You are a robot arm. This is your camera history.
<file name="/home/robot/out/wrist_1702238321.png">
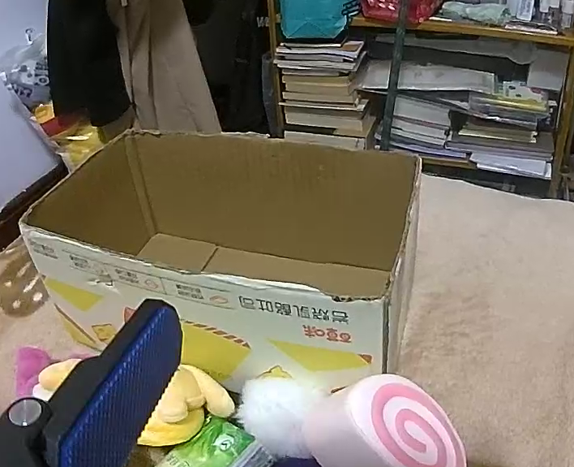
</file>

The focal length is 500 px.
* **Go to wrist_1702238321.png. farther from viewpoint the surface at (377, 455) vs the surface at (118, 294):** The surface at (118, 294).
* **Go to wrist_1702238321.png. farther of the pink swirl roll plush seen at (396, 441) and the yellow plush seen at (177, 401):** The yellow plush.
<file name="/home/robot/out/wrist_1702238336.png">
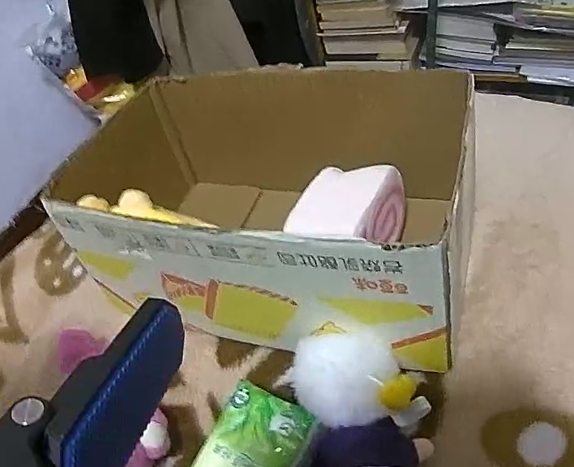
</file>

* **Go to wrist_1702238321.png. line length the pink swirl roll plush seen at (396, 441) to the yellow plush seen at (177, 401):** 11.9 cm.
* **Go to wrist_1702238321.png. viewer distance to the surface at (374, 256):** 39.3 cm.
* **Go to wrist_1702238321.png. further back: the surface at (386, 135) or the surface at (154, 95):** The surface at (154, 95).
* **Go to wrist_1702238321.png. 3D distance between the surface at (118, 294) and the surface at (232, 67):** 99.6 cm.
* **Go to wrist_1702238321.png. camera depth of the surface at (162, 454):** 29.3 cm.
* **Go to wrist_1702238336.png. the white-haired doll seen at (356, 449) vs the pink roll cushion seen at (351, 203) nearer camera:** The white-haired doll.
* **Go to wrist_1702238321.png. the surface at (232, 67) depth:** 119.1 cm.
